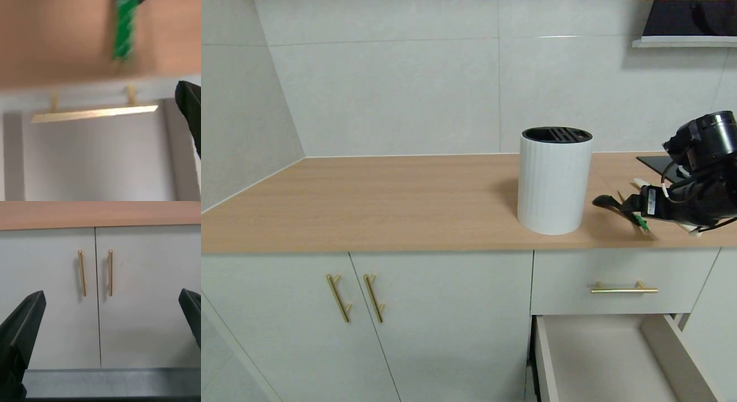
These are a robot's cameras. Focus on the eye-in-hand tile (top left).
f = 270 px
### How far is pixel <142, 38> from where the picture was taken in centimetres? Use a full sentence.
The camera sees pixel <142, 38> at a depth of 21.3 centimeters.

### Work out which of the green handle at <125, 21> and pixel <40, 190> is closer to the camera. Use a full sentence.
From the camera's viewpoint, the closer of the green handle at <125, 21> and pixel <40, 190> is the green handle at <125, 21>.

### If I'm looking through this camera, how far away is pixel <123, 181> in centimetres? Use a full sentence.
Pixel <123, 181> sits 59.2 centimeters from the camera.

